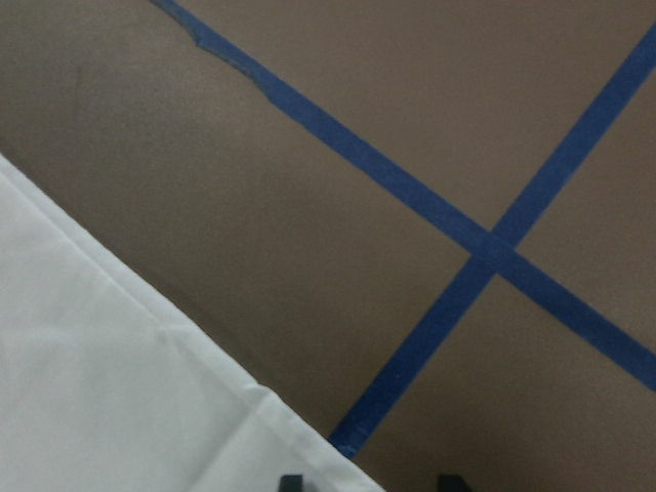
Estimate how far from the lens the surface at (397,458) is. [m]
0.155 metres.
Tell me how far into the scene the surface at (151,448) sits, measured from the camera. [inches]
Depth: 6.5 inches.
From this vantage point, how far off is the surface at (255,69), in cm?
Maybe 18.9 centimetres.
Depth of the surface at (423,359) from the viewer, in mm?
The depth is 160 millimetres.
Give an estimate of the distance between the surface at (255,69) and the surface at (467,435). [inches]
Around 6.1 inches, point to point.
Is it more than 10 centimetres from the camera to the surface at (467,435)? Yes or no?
yes
